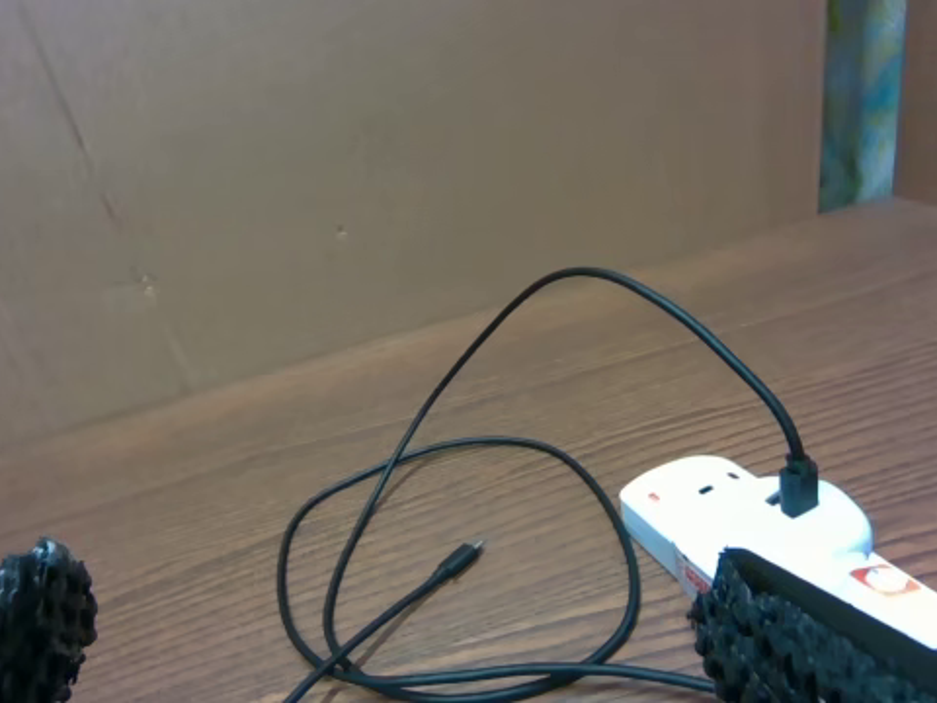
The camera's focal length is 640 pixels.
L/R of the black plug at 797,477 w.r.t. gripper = Right.
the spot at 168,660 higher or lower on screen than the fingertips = Lower.
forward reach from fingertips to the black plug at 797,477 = 142 mm.
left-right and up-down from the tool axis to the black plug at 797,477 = Right: 160 mm / down: 83 mm.
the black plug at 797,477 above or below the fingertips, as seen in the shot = Above.
